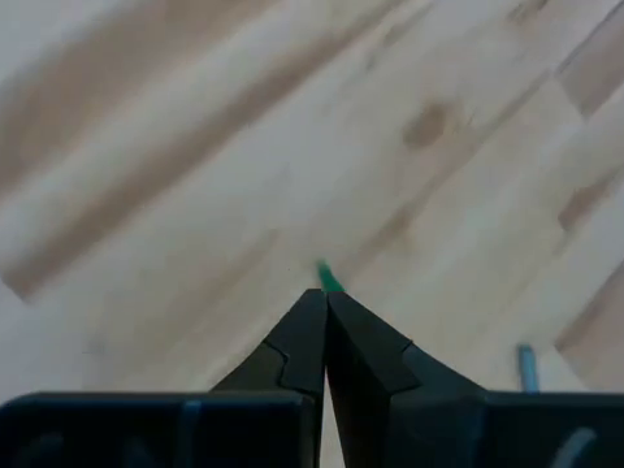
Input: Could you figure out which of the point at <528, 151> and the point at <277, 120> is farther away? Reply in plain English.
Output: the point at <528, 151>
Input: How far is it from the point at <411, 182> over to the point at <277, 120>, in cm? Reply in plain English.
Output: Approximately 8.6 cm.
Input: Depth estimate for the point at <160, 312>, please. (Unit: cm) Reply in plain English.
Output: It's about 20.7 cm away.
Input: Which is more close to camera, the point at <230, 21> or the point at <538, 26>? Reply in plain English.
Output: I'd say the point at <230, 21>.
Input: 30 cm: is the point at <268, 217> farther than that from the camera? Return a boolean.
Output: False
